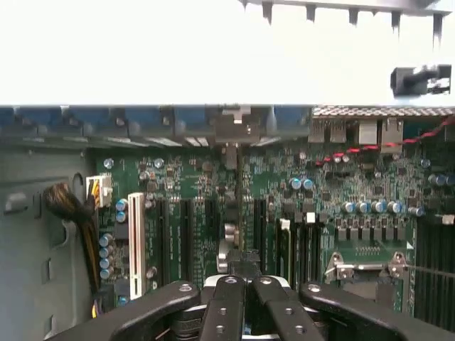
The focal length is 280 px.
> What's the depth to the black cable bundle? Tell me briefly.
Looks like 16.6cm.
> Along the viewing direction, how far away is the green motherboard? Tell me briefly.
24.1cm or so.
